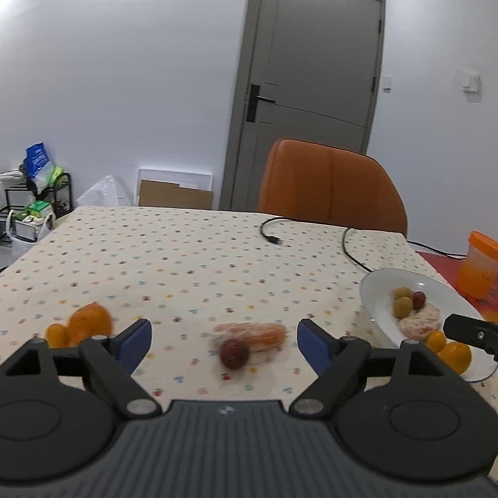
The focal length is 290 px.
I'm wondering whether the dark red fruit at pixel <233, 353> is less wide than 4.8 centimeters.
yes
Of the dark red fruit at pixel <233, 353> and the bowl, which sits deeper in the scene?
the bowl
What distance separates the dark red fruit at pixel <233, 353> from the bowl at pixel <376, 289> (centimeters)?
20.8 centimeters
